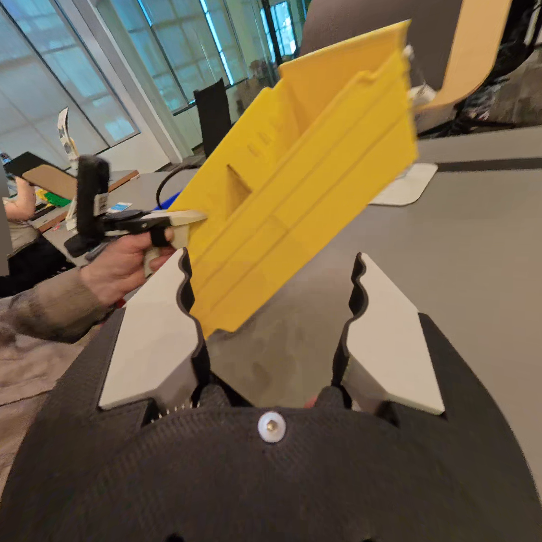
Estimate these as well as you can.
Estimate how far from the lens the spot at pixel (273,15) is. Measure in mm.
4993 mm, roughly.
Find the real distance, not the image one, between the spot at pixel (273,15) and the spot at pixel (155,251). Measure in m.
Roughly 7.250 m in a straight line.
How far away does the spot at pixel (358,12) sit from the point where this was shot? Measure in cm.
Looks like 42.8 cm.
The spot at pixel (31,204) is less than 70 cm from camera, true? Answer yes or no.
no
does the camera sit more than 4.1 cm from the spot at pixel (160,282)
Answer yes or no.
yes
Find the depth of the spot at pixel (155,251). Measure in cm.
The spot at pixel (155,251) sits about 37.0 cm away.
